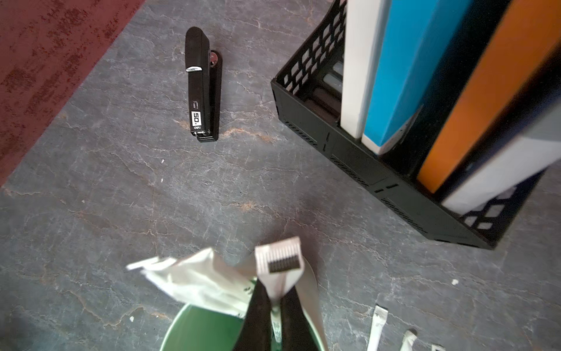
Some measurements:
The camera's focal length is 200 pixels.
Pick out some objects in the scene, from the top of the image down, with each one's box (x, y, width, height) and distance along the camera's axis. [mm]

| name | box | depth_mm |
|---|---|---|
| black plastic basket | [271, 0, 272, 249] | 272 |
| blue box | [362, 0, 110, 154] | 91 |
| black stapler | [185, 27, 37, 115] | 284 |

